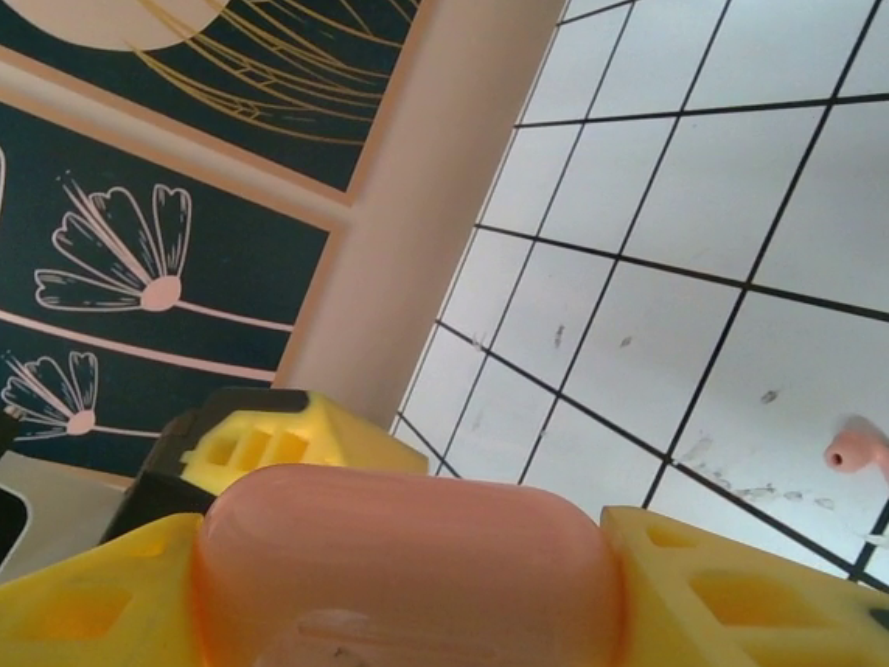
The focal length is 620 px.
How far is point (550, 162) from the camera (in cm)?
51.2
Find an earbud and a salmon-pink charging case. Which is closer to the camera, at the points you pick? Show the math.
Earbud: at (860, 450), depth: about 24.8 cm
Salmon-pink charging case: at (407, 574), depth: about 7.4 cm
Depths: 7.4 < 24.8
Answer: salmon-pink charging case
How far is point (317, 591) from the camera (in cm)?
7.5
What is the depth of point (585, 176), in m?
0.47
